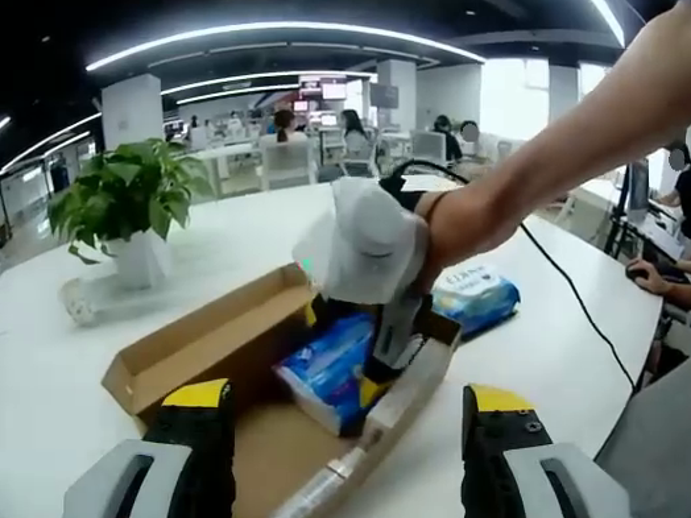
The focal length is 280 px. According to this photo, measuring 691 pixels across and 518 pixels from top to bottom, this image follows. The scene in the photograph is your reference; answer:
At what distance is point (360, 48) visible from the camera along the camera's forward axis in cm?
461.5

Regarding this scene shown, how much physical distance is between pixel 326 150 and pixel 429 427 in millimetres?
3713

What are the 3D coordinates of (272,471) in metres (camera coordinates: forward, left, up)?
(0.204, 0.070, -0.202)

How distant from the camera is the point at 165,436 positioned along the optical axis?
0.193ft

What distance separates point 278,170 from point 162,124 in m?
4.158

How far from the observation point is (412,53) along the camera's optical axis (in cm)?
485.1

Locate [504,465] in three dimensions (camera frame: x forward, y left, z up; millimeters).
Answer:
(50, -43, -55)

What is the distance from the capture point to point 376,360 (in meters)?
0.222

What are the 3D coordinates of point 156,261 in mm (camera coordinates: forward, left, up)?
(482, 389, -2)

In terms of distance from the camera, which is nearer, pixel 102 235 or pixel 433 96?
pixel 102 235

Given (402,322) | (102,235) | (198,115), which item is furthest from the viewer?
(198,115)

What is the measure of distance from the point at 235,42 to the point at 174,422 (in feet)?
18.605

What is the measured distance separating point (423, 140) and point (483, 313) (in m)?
3.078

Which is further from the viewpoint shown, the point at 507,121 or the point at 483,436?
the point at 507,121

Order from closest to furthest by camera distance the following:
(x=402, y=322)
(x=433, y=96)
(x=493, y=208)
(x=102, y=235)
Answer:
(x=493, y=208) → (x=402, y=322) → (x=102, y=235) → (x=433, y=96)

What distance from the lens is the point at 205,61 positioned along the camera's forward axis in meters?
4.012

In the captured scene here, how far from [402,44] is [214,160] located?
4471 millimetres

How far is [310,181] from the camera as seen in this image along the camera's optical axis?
2542mm

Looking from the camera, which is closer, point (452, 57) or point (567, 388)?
point (567, 388)

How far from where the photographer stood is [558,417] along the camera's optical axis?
0.222m

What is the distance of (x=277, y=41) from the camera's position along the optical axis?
3950mm

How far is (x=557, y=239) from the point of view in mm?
663

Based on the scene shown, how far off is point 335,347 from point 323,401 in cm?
6.1
